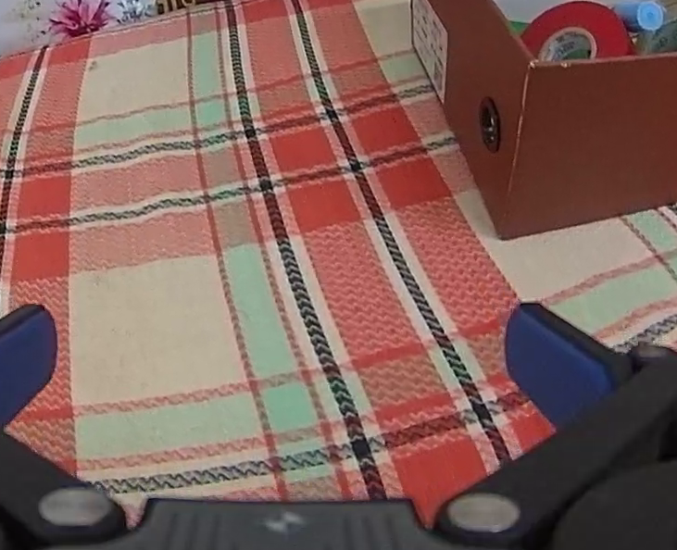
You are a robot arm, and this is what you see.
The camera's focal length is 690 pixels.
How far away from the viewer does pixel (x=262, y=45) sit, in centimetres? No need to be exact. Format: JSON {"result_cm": 47}
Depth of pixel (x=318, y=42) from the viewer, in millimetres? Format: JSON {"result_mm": 465}
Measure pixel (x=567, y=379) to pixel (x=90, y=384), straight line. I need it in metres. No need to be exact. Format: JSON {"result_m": 0.24}
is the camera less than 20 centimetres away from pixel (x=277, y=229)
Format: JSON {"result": false}
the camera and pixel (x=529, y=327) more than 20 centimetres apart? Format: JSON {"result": false}
